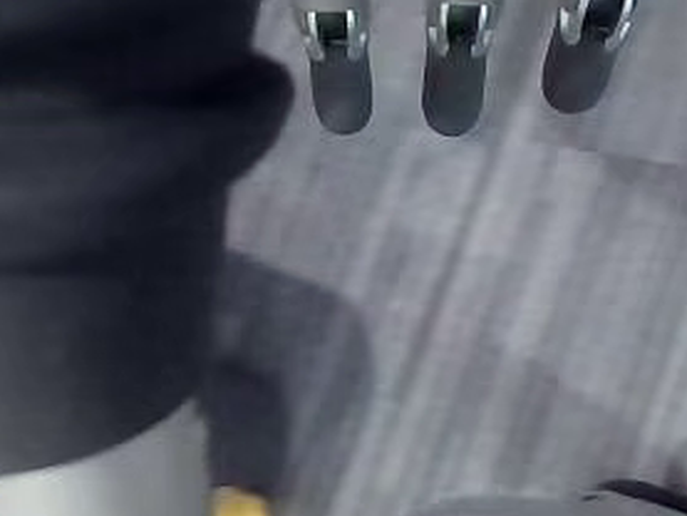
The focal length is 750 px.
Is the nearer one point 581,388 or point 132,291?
point 132,291

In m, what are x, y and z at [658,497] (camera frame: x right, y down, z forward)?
(0.240, 0.183, 0.556)

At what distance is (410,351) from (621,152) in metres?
0.253

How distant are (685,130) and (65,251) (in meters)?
0.656

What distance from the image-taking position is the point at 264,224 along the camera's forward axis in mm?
799

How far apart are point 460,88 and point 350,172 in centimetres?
58.0

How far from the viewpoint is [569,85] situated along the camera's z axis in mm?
168

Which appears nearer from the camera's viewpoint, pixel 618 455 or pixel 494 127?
pixel 618 455

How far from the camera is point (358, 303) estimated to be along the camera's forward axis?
2.358 feet

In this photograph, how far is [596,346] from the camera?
0.608 metres

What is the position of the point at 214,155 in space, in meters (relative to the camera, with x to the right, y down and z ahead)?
(-0.008, -0.007, 0.050)

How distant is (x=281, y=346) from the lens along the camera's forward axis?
2.448ft

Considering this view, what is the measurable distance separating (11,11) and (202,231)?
0.76 inches

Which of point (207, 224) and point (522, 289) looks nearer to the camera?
point (207, 224)

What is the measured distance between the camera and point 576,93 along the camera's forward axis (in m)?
0.173

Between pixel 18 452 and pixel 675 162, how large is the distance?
64.4 centimetres

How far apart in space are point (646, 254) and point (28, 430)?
61.9 cm

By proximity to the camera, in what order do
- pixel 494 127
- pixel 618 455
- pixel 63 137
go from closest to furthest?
pixel 63 137 < pixel 618 455 < pixel 494 127

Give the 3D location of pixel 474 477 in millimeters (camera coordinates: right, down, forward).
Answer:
(110, 186, 624)

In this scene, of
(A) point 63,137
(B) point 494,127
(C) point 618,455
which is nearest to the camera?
(A) point 63,137

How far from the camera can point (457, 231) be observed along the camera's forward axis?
0.692 meters

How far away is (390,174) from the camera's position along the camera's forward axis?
2.431ft

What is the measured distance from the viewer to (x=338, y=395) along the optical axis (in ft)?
2.306
